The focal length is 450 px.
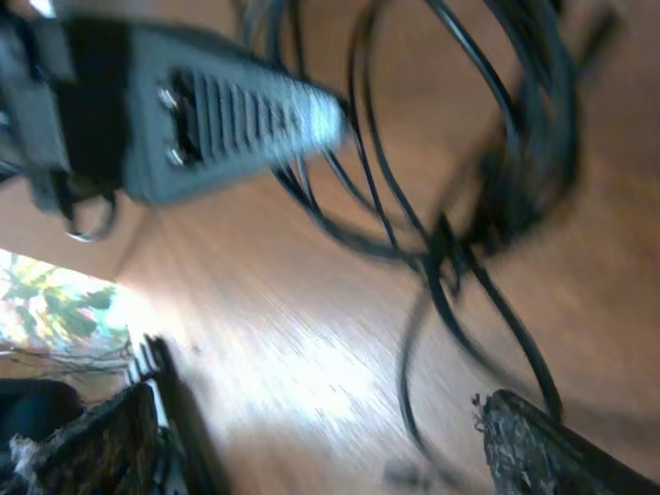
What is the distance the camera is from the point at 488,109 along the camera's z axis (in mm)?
283

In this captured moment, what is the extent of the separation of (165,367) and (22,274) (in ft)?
6.643

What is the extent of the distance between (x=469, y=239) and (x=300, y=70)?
0.356 meters

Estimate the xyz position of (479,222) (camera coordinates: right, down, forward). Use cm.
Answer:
(8.6, -1.5, 25.9)

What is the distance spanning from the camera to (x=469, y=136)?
0.944 ft

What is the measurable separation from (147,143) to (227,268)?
12.93 inches

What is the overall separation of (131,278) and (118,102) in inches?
26.05

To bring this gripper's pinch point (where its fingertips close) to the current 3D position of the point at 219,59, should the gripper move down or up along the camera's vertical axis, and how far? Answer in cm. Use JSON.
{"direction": "up", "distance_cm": 9.9}

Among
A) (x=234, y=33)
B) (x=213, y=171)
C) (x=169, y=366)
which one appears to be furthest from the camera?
(x=234, y=33)

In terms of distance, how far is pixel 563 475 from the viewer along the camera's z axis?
0.066 metres

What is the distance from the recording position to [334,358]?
0.310 m

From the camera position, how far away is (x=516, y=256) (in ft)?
0.766

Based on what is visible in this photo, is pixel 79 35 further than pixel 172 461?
No

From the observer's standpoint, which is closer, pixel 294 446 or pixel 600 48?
pixel 600 48

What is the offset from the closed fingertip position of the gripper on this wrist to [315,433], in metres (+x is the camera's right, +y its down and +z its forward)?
(-0.008, 0.090, 0.203)

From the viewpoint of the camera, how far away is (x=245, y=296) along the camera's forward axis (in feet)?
1.424

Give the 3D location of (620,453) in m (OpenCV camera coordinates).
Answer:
(0.112, 0.079, 0.171)

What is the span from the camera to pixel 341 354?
1.004ft

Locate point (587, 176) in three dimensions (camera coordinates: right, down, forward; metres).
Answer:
(0.127, -0.035, 0.220)

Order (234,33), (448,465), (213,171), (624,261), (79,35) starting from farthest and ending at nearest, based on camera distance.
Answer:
(234,33), (448,465), (624,261), (213,171), (79,35)

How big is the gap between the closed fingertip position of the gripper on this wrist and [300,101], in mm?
105

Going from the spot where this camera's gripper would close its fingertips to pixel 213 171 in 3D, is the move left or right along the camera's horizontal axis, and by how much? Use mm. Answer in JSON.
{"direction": "left", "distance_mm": 42}

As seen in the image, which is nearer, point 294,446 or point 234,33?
point 294,446

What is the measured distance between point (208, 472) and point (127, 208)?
57.7 centimetres

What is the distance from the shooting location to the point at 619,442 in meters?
0.173

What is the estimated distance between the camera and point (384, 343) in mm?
281

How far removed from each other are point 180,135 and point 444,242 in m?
0.170
